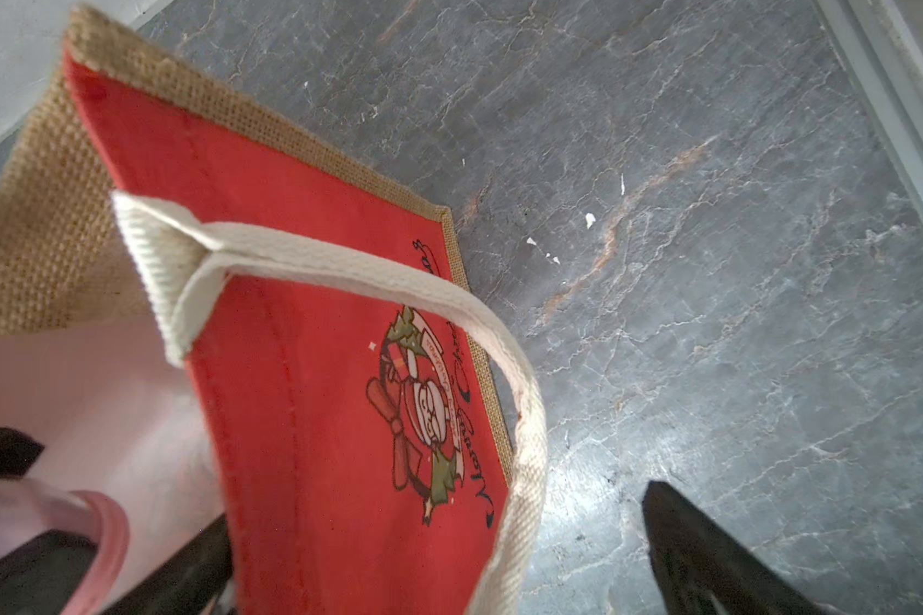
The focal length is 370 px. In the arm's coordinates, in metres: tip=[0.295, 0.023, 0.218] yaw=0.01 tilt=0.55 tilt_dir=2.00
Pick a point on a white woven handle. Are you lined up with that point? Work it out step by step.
White woven handle: pixel (186, 253)
Going straight down, the gripper lands at: (535, 364)
Error right in the picture ~ -0.055 m
Error up in the picture ~ 0.056 m
Picture right, in the arm's axes = (cos(yaw), sin(yaw)) = (cos(0.01), sin(0.01)) = (1.000, 0.010)
Picture up, in the arm's axes = (-sin(yaw), cos(yaw)) = (-0.010, 1.000)
Move = error right * picture right + error up * picture up = -0.055 * (1.000, 0.010) + 0.056 * (-0.010, 1.000) = (-0.056, 0.055) m
Goal = tip + move = (0.295, 0.023) + (-0.056, 0.055) = (0.239, 0.078) m
Distance to move = sqrt((-0.056)**2 + 0.055**2) = 0.078 m
Lined up (within 0.02 m)? 0.078 >= 0.02, so no
